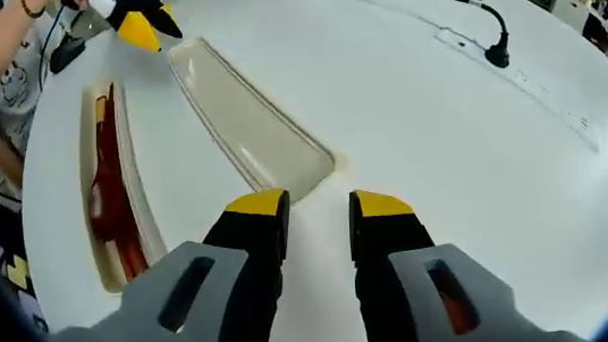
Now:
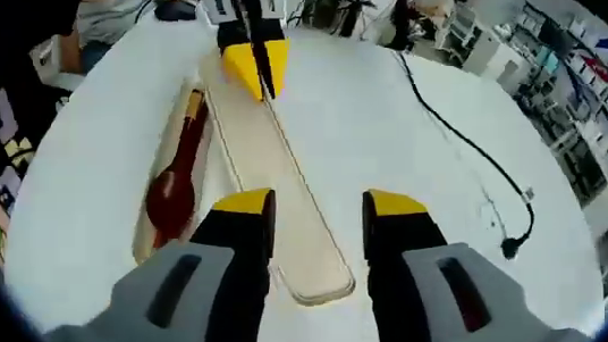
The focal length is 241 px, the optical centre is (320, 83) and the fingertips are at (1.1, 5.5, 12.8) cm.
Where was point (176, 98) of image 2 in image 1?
[82, 107]
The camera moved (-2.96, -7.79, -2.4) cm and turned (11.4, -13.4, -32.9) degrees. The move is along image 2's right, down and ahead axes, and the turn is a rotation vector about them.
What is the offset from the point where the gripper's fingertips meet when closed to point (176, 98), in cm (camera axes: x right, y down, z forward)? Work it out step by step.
Match in image 1: (82, 107)
Lens distortion: too large to triangulate
Depth ~ 24.7 cm
Right of the camera ~ -17.0 cm
Down from the camera ~ 1.7 cm
Offset = (right, down, depth) - fingertips = (-17.0, 1.7, 24.7) - (1.1, 5.5, 12.8) = (-18.1, -3.8, 11.9) cm
If I closed now, would that point be between the fingertips? no
